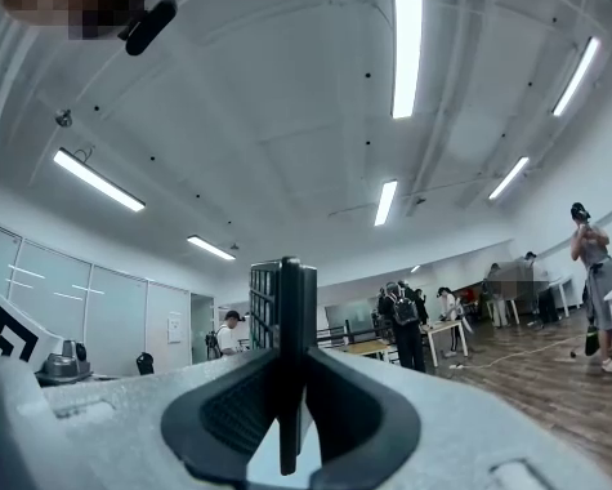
the spot at x=257, y=168 depth (from camera) (centimeters): 282
camera range to the spot at x=186, y=181 (centimeters): 271
front-most of the spot at x=195, y=199, the spot at x=315, y=249: spot at x=195, y=199
the spot at x=192, y=134 distance to camera (centimeters): 206
